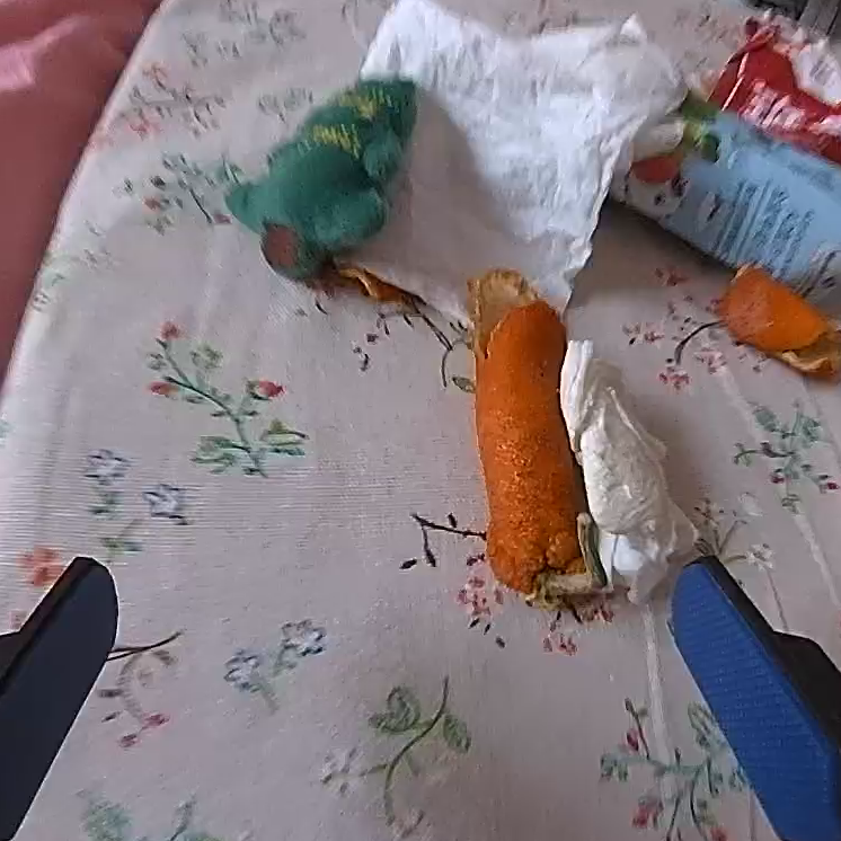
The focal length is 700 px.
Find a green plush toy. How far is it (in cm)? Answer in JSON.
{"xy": [334, 174], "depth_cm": 18.1}
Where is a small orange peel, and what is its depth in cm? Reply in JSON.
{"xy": [785, 320], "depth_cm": 20.3}
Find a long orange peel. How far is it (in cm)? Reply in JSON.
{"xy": [522, 439], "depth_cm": 16.0}
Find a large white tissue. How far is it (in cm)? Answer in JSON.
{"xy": [525, 134], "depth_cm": 19.6}
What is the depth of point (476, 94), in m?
0.200
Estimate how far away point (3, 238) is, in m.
0.200
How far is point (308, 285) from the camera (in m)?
0.201
